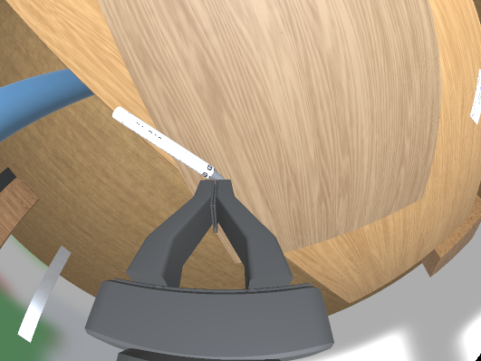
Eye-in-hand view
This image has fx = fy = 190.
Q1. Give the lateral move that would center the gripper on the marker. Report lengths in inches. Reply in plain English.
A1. For the fingers to line up with the marker, the hand should shift 1.7 inches to the left.

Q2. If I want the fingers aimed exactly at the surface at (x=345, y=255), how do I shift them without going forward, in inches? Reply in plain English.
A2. Pointing the fingers straight at the surface at (x=345, y=255) calls for a shift of 8.0 inches to the right and 6.6 inches down.

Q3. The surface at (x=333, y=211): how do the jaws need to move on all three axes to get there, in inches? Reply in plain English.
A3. From the current fingertip position, the surface at (x=333, y=211) is reached by moving 5.3 inches to the right, 2.5 inches down and 1.8 inches forward.

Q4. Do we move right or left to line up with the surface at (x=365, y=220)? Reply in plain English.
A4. The side of the gripper that the surface at (x=365, y=220) is on is the right.

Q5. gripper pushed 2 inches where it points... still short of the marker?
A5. Nope

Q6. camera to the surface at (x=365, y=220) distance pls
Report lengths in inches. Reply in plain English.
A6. The camera is separated from the surface at (x=365, y=220) by 8.4 inches.

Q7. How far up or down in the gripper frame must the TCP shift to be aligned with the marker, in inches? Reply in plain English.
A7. In the wrist camera image, the vertical offset of the marker from the gripper's pointing line is 0.9 inches up.

